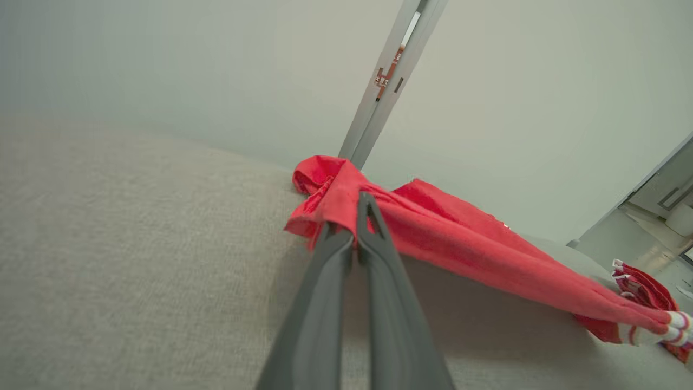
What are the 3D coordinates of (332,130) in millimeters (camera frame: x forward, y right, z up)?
(646, -33, 136)

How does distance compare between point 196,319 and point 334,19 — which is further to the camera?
point 334,19

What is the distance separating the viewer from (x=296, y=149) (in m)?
0.665

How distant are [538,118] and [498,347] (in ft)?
2.175

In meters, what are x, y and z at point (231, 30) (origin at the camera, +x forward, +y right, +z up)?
(0.503, -0.222, 0.302)

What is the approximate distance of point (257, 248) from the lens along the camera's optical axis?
230 mm

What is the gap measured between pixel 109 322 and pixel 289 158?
1.799 feet

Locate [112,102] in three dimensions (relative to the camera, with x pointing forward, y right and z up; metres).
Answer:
(0.550, -0.505, 0.181)

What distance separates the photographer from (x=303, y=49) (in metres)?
0.536

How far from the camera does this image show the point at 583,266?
1.635 feet

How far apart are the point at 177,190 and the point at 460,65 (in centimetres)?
60.4

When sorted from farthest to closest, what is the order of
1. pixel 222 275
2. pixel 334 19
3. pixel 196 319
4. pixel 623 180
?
pixel 623 180
pixel 334 19
pixel 222 275
pixel 196 319

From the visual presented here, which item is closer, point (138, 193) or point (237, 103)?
point (138, 193)

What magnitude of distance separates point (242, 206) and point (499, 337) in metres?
0.286

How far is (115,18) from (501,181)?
3.302 ft

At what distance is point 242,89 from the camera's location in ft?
1.865

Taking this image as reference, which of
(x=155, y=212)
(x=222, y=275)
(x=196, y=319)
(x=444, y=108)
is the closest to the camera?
(x=196, y=319)

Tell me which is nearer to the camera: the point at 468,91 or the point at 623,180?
the point at 468,91

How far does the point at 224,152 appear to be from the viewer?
34.7 cm

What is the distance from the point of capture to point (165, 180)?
25.8 cm

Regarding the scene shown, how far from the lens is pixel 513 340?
0.841 feet

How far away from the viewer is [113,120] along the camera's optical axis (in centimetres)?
57.2

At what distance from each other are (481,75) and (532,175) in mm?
393
